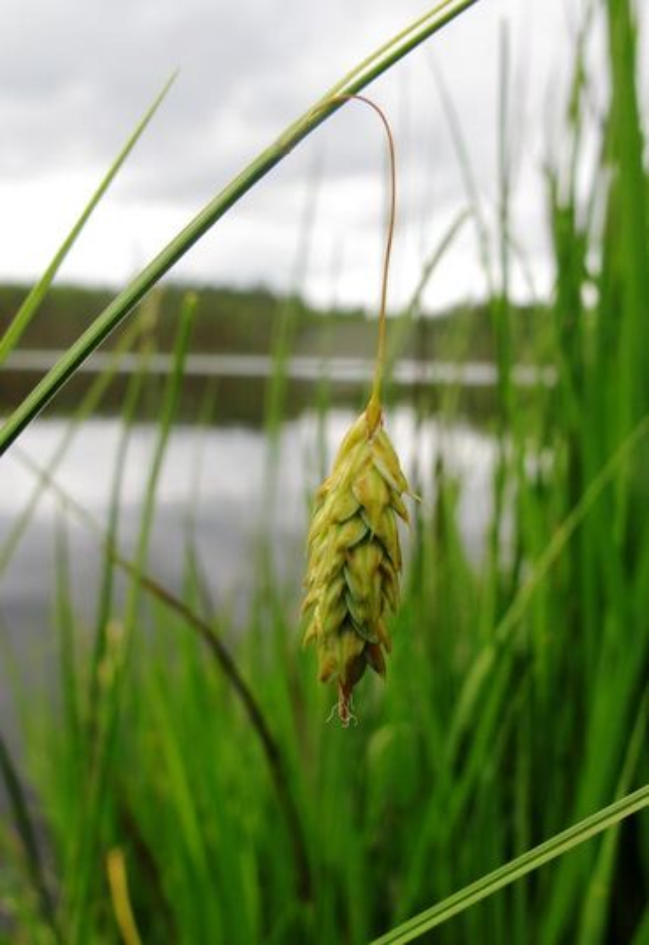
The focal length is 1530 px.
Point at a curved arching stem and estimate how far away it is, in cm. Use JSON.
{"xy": [386, 256], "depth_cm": 12.6}
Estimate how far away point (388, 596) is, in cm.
12.4
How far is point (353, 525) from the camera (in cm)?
12.7
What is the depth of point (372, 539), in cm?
12.5
